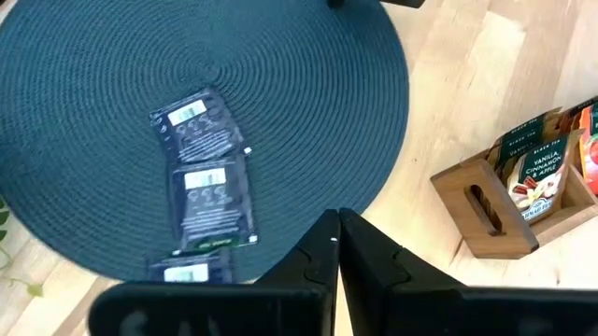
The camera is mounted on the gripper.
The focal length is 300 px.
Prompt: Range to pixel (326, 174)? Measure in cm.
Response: 26.9 centimetres

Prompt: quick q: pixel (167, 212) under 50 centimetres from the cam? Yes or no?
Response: yes

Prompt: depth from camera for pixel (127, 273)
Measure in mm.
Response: 234 millimetres

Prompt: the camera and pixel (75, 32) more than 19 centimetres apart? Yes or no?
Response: yes

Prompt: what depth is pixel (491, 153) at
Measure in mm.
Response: 219 millimetres

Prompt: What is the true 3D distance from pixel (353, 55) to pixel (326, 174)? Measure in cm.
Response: 12.8 centimetres

